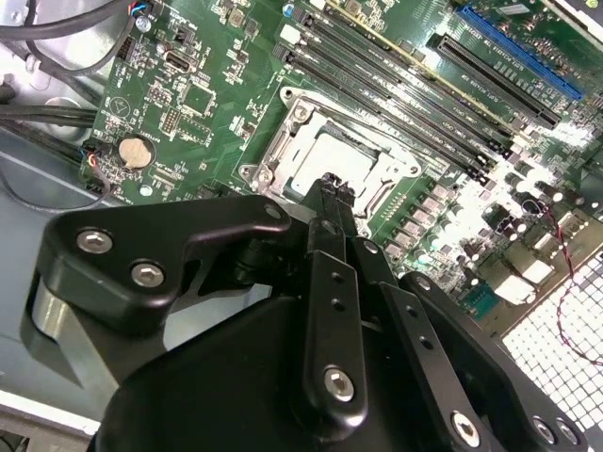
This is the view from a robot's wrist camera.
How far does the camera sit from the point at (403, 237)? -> 10.3 inches.
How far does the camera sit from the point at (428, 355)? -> 3.1 inches.
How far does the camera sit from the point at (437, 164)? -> 9.5 inches.
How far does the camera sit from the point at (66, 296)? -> 2.7 inches.
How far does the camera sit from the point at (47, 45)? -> 8.9 inches.
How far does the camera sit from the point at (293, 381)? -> 2.6 inches.
